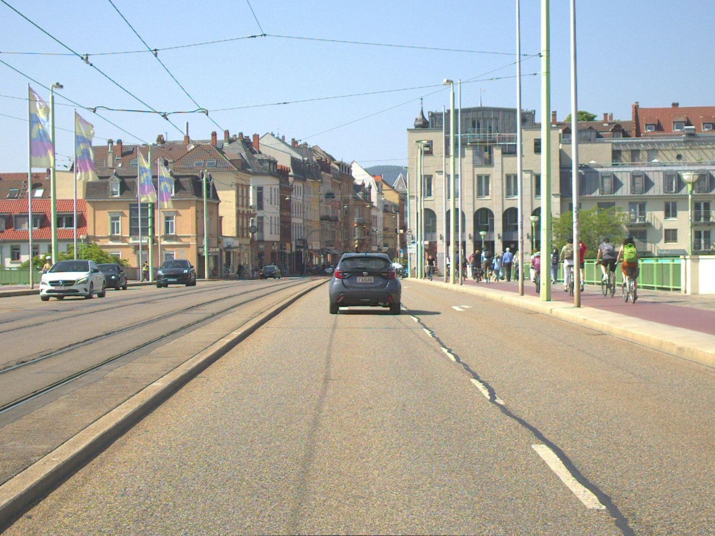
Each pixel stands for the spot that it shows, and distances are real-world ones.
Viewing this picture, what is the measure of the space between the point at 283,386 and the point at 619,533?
341 inches

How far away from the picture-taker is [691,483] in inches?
393

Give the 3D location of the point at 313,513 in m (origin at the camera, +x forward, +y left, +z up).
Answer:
(8.71, 0.25, -1.39)

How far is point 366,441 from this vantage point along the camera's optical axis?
1186 centimetres

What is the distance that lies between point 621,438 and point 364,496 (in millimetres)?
3779

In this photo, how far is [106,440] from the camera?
11.2 metres

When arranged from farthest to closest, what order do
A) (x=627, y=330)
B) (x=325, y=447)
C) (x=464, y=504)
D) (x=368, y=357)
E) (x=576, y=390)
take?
(x=627, y=330), (x=368, y=357), (x=576, y=390), (x=325, y=447), (x=464, y=504)

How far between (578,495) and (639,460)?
1.87 meters

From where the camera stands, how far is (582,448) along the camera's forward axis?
11.7 meters

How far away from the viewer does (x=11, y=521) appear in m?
8.10

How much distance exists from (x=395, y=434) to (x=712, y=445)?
249cm

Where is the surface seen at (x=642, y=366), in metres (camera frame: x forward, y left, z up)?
(19.96, -3.71, -1.27)

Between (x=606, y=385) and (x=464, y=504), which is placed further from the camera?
(x=606, y=385)

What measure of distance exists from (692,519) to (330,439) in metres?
3.93

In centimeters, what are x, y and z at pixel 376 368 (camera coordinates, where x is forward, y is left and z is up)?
(1896, -23, -124)

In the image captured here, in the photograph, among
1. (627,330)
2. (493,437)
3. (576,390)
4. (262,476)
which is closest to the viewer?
(262,476)

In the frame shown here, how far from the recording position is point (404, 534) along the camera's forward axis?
804 centimetres

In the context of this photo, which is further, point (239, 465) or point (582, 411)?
point (582, 411)

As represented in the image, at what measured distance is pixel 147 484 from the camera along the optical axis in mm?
9571

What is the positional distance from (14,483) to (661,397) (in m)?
8.36

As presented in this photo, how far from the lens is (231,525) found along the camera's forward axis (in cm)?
824

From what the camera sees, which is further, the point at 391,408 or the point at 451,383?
the point at 451,383

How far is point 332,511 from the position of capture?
8814mm
